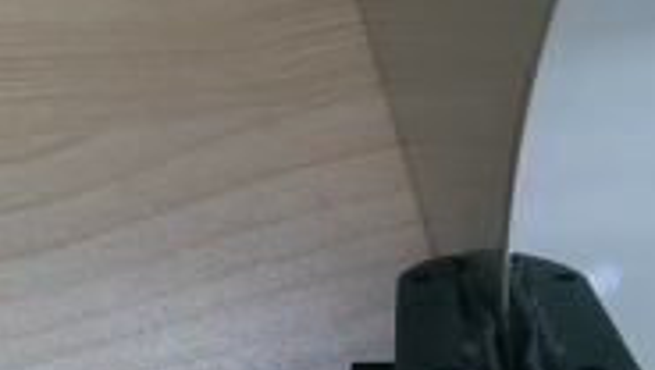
What's the camera's distance to the point at column 158, row 364?

Roughly 11.2 centimetres.

Estimate the camera's range to the point at column 72, row 368.

I'd estimate 11.2 centimetres.

Taking 7 centimetres as the threshold, is the point at column 58, row 30 beyond it from the camera? Reply YES or NO.

YES

closer to camera: the point at column 421, row 343 or the point at column 5, row 293?

The point at column 421, row 343 sits closer.

The point at column 304, row 343 — depth?

About 11.5 centimetres.

How far away from the viewer does the point at column 485, row 140 sit?

Estimated at 8.6 centimetres.

What's the length of the vector from the point at column 158, row 364 to the point at column 58, row 30?

It comes to 7.1 centimetres.

